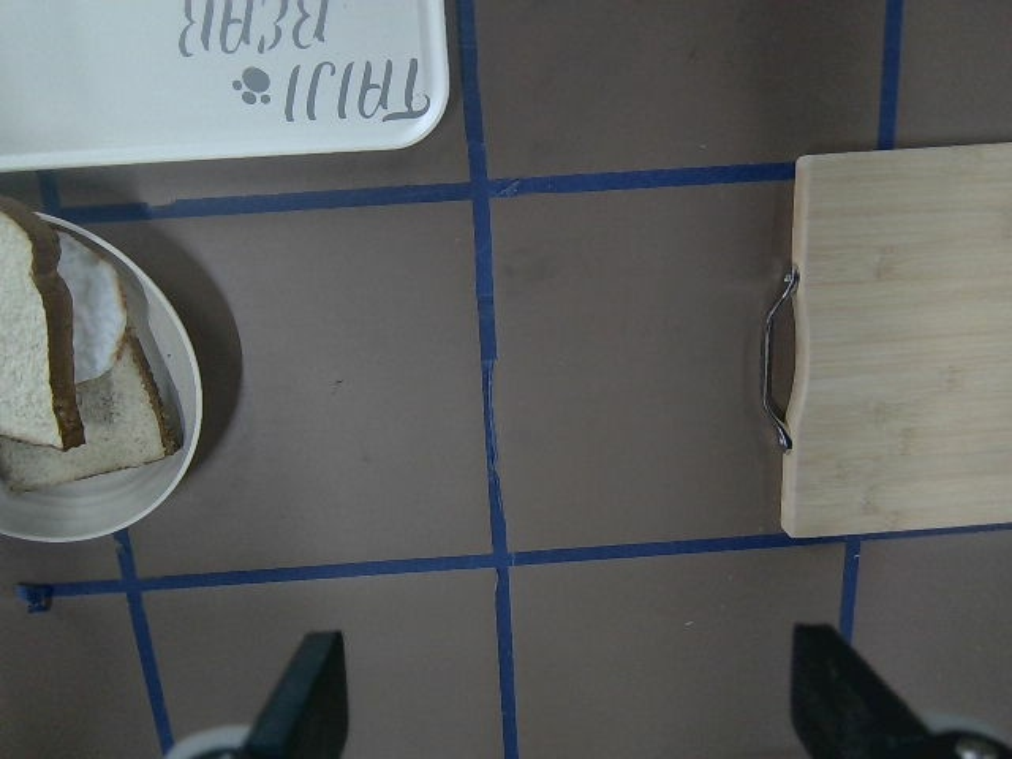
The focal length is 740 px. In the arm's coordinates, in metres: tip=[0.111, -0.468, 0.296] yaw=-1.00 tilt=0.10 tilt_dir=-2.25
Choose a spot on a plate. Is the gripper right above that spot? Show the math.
Plate: at (171, 459)
Going straight down, the gripper lands at: (513, 373)
Error right in the image: about -0.209 m
Error up in the image: about -0.045 m
Image right, in the arm's axes = (cos(yaw), sin(yaw)) = (cos(-1.00), sin(-1.00)) = (0.540, -0.841)
Image up, in the arm's axes = (-sin(yaw), cos(yaw)) = (0.841, 0.540)
Move = error right * image right + error up * image up = -0.209 * (0.540, -0.841) + (-0.045) * (0.841, 0.540) = (-0.151, 0.151) m
Goal = tip + move = (0.111, -0.468) + (-0.151, 0.151) = (-0.040, -0.317) m
Length of the move = sqrt((-0.151)^2 + 0.151^2) = 0.214 m
Lined up (within 0.02 m)? 0.214 >= 0.02, so no
